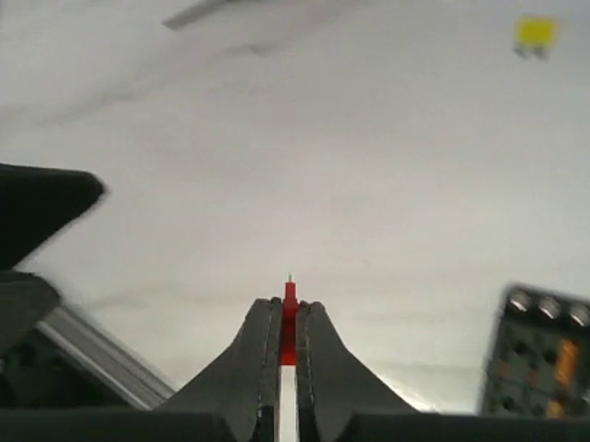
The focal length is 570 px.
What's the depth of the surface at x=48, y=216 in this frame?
Its depth is about 0.256m.
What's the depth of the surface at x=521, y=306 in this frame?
Its depth is about 0.304m.
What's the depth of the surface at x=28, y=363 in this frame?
Its depth is about 0.545m.
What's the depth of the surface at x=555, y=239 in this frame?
Its depth is about 0.302m.
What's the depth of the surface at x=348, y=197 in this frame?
Its depth is about 0.375m.
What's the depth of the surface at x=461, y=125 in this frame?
Its depth is about 0.334m.
